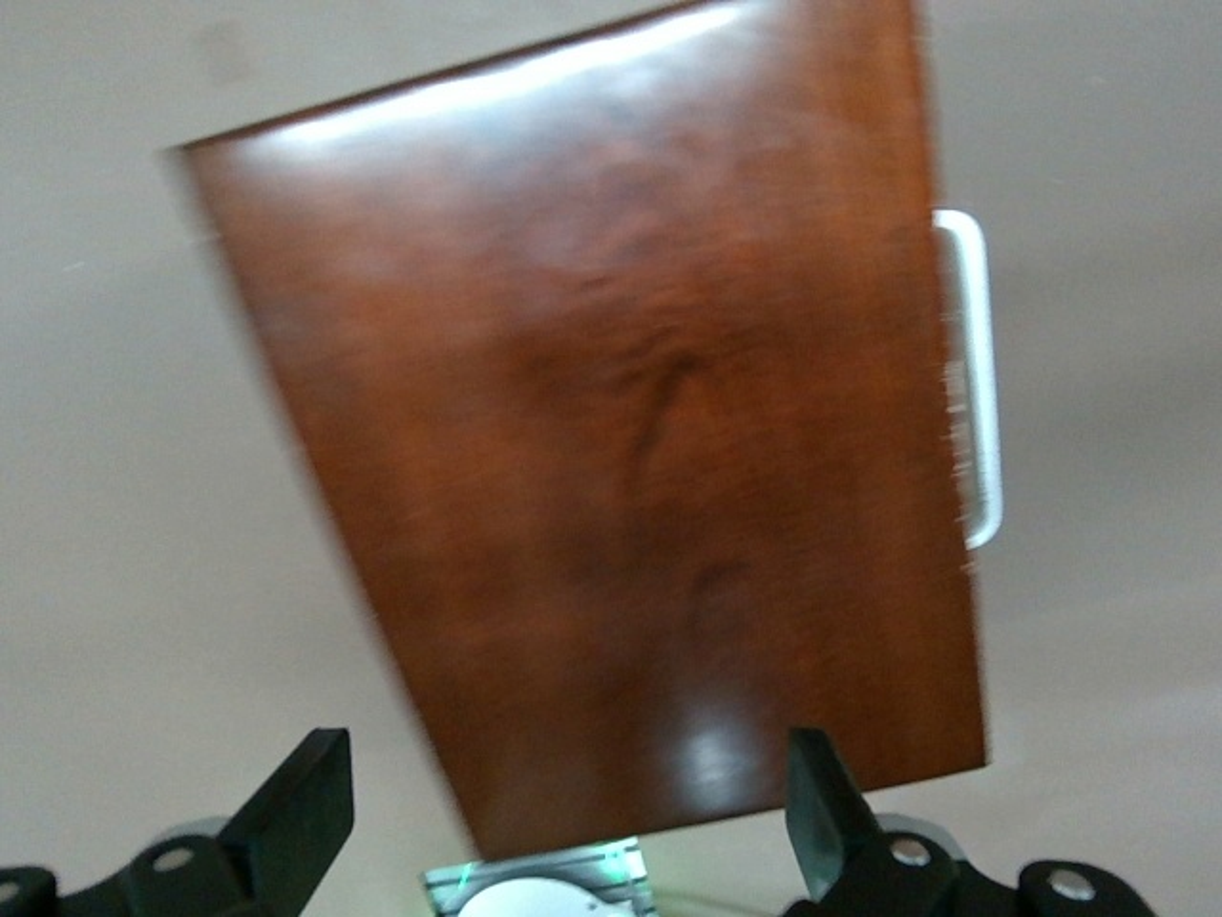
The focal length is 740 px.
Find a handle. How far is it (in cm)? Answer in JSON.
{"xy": [965, 237], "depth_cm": 46.2}
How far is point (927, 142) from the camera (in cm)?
25.1
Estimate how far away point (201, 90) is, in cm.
43.5
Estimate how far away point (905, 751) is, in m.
0.34
